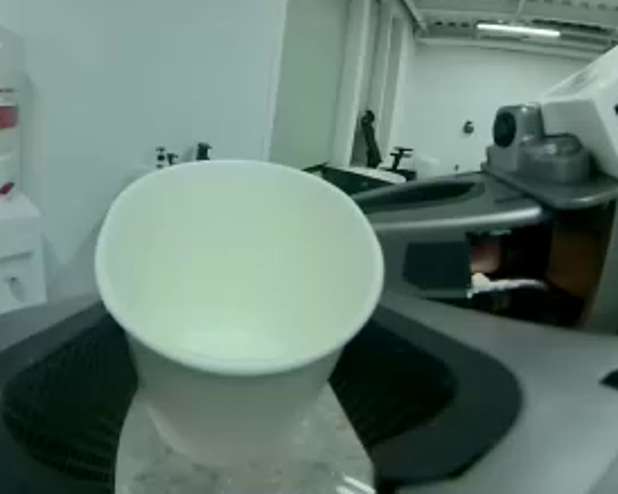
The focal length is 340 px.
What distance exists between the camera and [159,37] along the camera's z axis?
1.073 meters

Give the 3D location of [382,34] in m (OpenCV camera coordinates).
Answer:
(0.974, -2.399, 3.518)

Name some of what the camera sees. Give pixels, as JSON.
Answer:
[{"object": "cup", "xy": [240, 294]}]

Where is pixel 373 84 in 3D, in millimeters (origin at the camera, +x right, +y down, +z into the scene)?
(835, -1872, 3786)

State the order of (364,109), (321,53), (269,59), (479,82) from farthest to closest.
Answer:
(479,82) > (364,109) > (321,53) > (269,59)

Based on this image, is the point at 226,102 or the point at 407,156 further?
the point at 407,156

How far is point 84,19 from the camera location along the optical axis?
0.785 metres

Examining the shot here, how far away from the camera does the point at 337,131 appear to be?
3379mm

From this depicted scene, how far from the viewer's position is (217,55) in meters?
1.397

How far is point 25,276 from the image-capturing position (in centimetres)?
76.5

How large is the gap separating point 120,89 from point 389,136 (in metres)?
4.024

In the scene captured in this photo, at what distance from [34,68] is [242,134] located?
1.177 meters

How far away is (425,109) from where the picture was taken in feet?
16.744

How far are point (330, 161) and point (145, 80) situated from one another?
254.8cm

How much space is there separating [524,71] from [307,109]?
3.908 m

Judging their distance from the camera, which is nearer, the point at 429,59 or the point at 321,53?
the point at 321,53

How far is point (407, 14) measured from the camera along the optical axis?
4.054 m

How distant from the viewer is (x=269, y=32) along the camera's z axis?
168.0 cm
